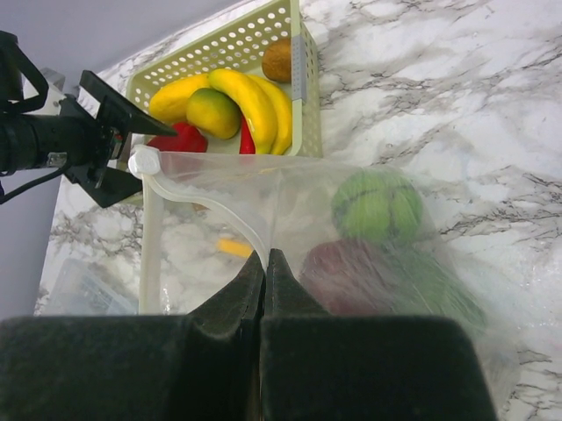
Is point 385,87 nearer the camera than point 471,231, or is it the reverse?
Answer:
point 471,231
Distance of point 60,153 from the lens? Use millimeters. Leave out the unit.
Answer:
355
Answer this for the image: point 295,64 closer to the camera than point 260,24?
Answer:
Yes.
What distance separates point 499,130 from the camera? Use millimeters. Leave out the unit.
Answer:
325
How far does the camera sit from point 414,276? Use millimeters. Leave out the unit.
Answer:
323
